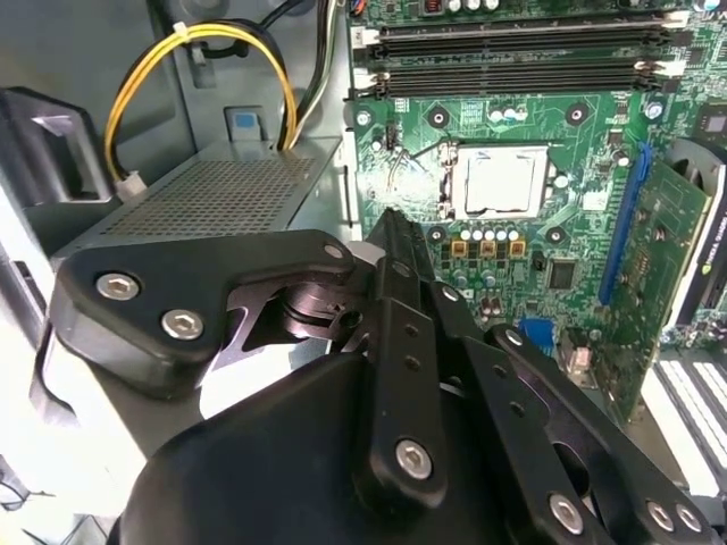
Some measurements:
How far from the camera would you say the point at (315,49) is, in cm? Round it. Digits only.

25

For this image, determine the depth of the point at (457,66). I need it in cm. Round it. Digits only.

24

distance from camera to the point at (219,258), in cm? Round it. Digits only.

9

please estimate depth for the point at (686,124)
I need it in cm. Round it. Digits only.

24

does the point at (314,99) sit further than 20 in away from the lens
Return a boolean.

False

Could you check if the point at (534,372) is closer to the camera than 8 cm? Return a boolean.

False

